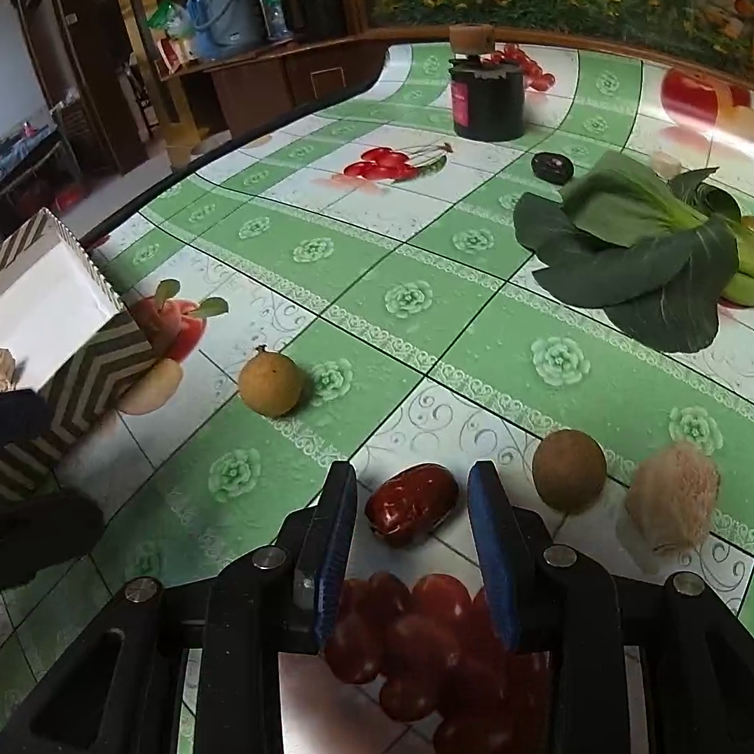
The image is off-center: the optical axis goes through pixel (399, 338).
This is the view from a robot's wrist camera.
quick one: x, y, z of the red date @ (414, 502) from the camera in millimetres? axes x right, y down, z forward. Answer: (3, 36, 111)
